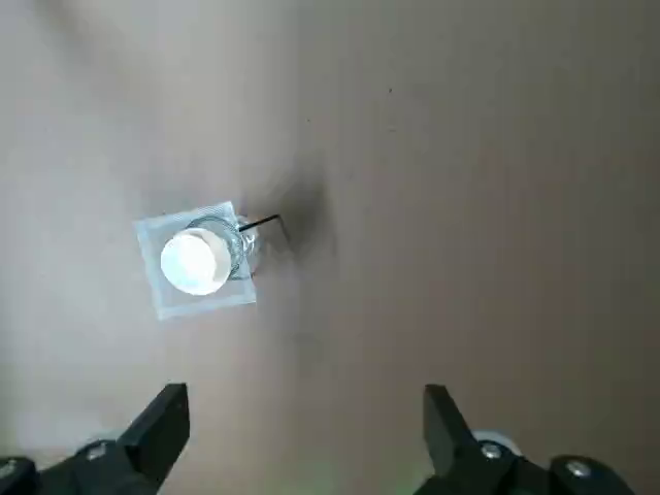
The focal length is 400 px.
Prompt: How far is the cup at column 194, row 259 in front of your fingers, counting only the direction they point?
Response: Along the gripper's pointing direction, the cup at column 194, row 259 lies ahead of the fingertips by 32.9 cm.

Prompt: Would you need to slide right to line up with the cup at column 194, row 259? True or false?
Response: False

